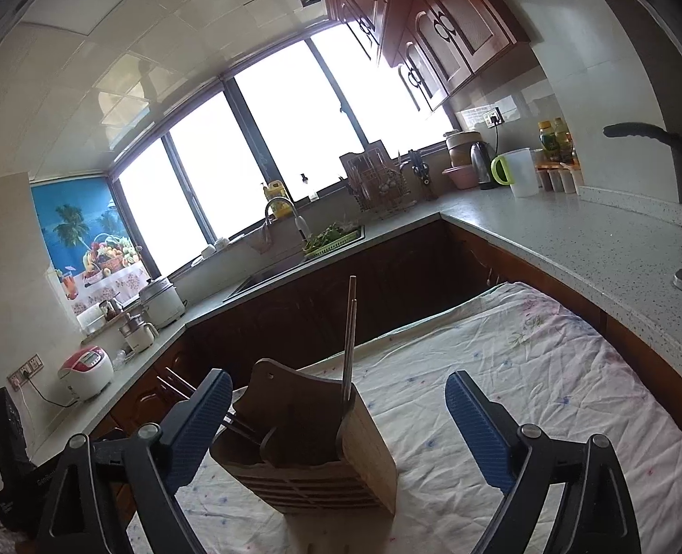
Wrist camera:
how far is the surface at (238,246) from the surface at (456,464) in real life
Give it in inches. Tell me briefly. About 72.8 in.
how far is the surface at (468,347) from the surface at (482,428) in real life
Give it in inches. Tell me briefly. About 14.5 in.
how far is the surface at (117,259) from the surface at (311,391) in real life
Give it in inches. Tell me briefly. About 91.3 in.
Please identify which of the surface at (117,259) and the surface at (468,347) is nearest the camera. Tell me briefly. The closer one is the surface at (468,347).
At what distance from the camera does the surface at (433,63) appear, in inches? Tell me briefly. The depth is 36.7 in.
Which is farther away in this picture, the surface at (238,246) or the surface at (482,428)? Tell me briefly. the surface at (238,246)
Need depth of the surface at (311,391) from the camera. Give it in inches. Tell me briefly. It's roughly 9.4 in from the lens.
